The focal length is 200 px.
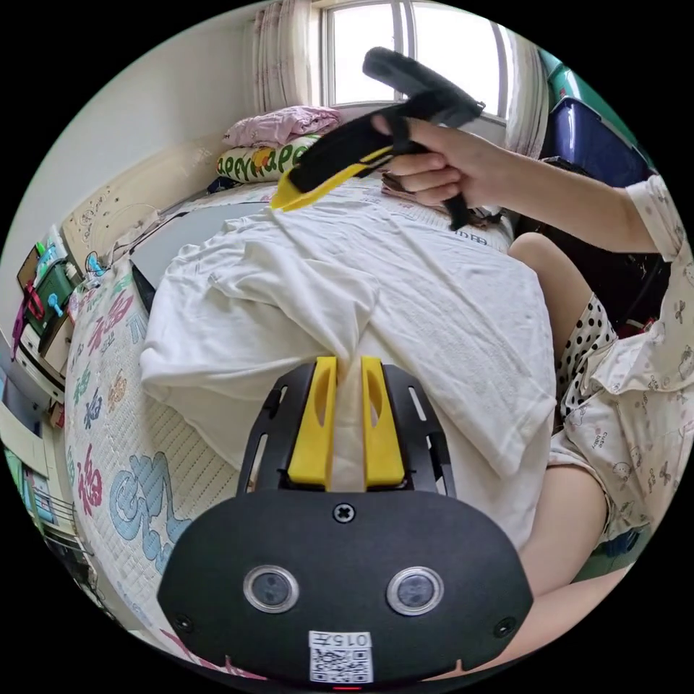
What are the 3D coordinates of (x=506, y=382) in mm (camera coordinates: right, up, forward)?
(205, -35, 217)

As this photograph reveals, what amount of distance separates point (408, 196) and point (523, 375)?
0.854 metres

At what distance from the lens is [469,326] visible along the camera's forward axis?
0.270 meters

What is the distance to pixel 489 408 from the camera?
0.198 meters

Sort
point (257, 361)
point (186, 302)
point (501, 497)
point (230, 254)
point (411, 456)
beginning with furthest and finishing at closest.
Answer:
point (230, 254), point (186, 302), point (257, 361), point (501, 497), point (411, 456)

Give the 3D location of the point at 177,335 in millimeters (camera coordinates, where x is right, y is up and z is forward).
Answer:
(-284, 31, 265)

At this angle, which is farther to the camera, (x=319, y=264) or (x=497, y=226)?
(x=497, y=226)

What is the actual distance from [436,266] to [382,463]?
0.381m

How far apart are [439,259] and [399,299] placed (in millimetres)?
172

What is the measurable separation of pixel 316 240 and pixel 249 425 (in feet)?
1.282

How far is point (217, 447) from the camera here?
0.661 ft

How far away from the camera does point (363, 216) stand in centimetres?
47.5

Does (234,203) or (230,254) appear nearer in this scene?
(230,254)

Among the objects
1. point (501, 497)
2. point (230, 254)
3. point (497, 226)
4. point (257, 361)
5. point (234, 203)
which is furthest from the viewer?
point (234, 203)

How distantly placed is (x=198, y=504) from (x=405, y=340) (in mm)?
340

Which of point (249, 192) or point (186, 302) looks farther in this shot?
point (249, 192)

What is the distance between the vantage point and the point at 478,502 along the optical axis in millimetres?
152

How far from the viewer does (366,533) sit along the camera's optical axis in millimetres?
41

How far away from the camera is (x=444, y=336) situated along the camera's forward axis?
0.855ft

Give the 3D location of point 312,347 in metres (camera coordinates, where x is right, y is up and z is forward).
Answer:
(-0.046, 0.009, 0.253)

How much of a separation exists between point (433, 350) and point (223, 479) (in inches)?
11.98

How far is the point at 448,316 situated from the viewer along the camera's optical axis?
0.927ft

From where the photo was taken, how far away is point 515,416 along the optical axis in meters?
0.190
